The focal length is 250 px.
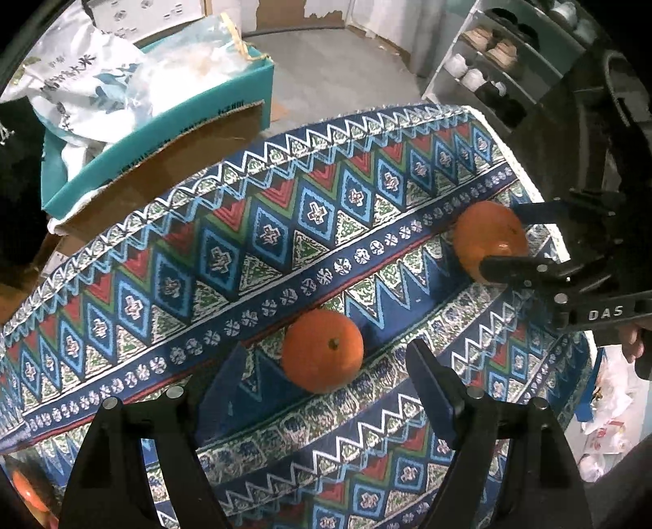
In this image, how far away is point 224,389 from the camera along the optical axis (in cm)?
8.5

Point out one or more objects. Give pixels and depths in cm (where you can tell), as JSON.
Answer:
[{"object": "teal box", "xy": [162, 121], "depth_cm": 19.6}, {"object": "shoe shelf", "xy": [509, 61]}, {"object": "small orange", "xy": [322, 350], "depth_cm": 11.6}, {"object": "patterned tablecloth", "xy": [244, 243], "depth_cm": 15.1}]

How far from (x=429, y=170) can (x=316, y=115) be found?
64.2 cm

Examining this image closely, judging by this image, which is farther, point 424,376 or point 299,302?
point 299,302

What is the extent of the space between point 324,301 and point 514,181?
24.7cm

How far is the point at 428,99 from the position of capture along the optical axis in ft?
2.65

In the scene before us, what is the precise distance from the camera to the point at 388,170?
18.7 cm

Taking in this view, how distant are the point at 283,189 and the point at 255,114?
22.3cm

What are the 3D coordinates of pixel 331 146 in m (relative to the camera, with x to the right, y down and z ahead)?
(0.005, -0.097, 0.171)

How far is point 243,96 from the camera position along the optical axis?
0.25 metres

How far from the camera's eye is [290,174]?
161mm

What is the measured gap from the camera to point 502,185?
0.678 feet

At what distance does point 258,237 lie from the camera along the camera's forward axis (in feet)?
0.51

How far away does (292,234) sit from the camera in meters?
0.16

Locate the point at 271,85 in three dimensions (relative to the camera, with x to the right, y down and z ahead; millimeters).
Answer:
(-71, -255, 260)

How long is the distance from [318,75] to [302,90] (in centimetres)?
15.4

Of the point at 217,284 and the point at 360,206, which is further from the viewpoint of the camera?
the point at 360,206

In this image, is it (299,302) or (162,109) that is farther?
(162,109)
